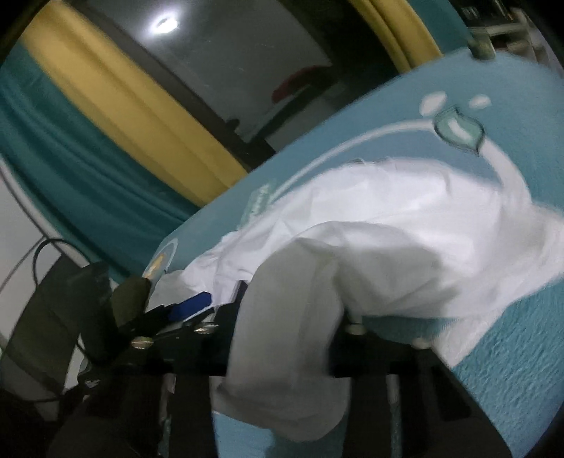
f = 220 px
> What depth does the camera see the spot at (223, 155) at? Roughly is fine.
55 centimetres
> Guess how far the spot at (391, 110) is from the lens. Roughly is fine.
23 centimetres
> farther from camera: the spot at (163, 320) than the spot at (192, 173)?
no
